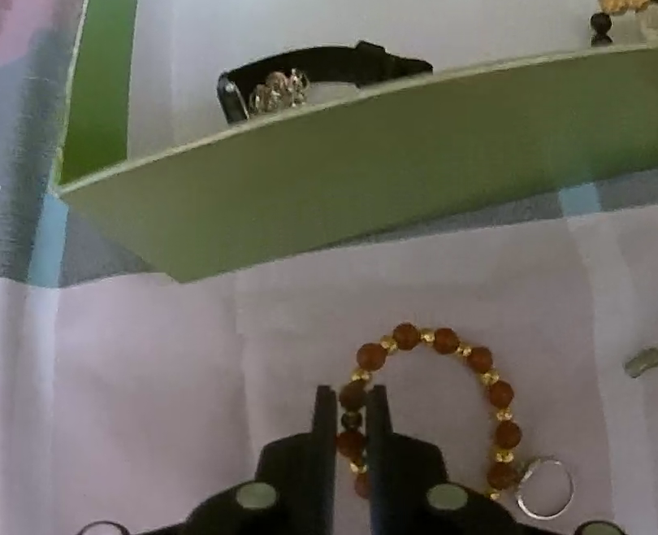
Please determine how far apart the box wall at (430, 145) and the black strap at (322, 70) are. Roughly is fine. ~3 inches
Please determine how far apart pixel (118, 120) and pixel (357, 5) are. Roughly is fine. ~5 inches
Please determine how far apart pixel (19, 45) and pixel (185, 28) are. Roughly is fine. ~5 inches
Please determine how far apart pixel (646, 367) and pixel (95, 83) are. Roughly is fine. ~8 inches
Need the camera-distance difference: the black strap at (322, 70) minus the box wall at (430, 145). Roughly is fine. ~2 inches
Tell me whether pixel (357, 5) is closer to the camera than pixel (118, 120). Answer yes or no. no
